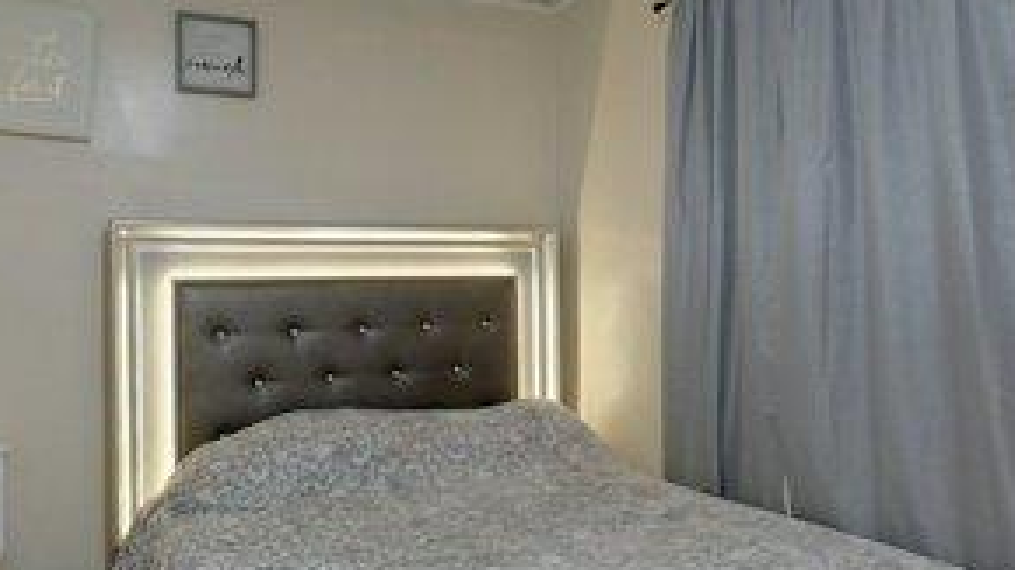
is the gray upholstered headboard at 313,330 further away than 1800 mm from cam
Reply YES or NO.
YES
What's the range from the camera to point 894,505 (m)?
It's 2.626 m away.
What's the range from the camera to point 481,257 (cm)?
Roughly 379.0 cm.
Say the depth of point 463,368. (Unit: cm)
Approximately 366.1 cm.
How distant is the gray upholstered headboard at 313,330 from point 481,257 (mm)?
Just about 704 mm.
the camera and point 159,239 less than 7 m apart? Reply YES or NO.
YES
